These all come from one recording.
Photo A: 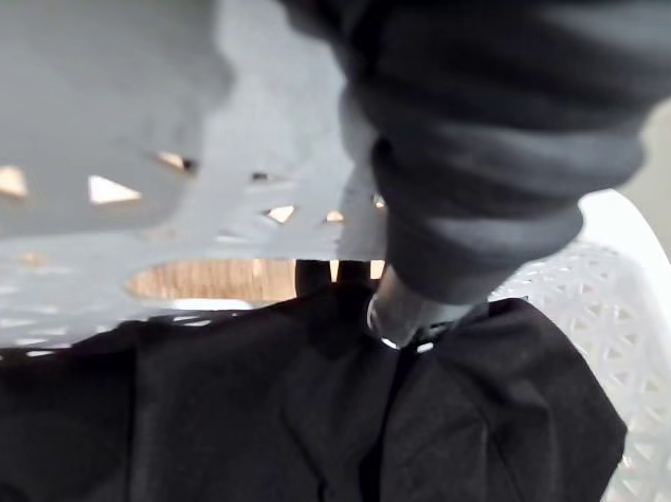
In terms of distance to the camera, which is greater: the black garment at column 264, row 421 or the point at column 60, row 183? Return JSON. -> {"estimate": "black garment at column 264, row 421"}
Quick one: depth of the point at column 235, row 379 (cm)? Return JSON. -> {"estimate_cm": 12.0}
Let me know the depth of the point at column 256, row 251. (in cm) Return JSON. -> {"estimate_cm": 9.1}
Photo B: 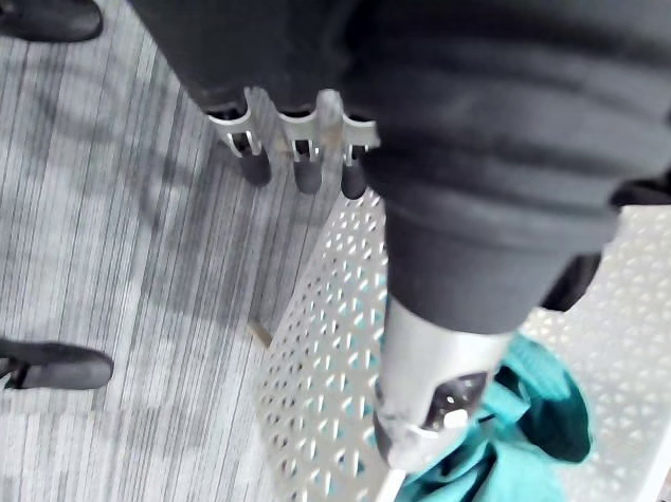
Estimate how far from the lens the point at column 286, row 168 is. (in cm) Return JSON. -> {"estimate_cm": 63.5}
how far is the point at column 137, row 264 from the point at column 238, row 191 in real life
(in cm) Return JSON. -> {"estimate_cm": 20.9}
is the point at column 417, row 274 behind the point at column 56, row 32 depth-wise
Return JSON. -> {"estimate": false}
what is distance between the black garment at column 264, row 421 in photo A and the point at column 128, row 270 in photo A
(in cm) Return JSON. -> {"estimate_cm": 6.9}
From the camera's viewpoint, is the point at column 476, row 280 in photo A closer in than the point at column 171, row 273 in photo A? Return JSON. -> {"estimate": true}
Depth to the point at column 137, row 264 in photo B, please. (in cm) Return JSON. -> {"estimate_cm": 54.7}
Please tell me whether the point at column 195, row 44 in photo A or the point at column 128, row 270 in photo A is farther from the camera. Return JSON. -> {"estimate": "point at column 128, row 270 in photo A"}
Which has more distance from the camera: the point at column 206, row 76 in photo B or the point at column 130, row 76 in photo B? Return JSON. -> {"estimate": "point at column 130, row 76 in photo B"}
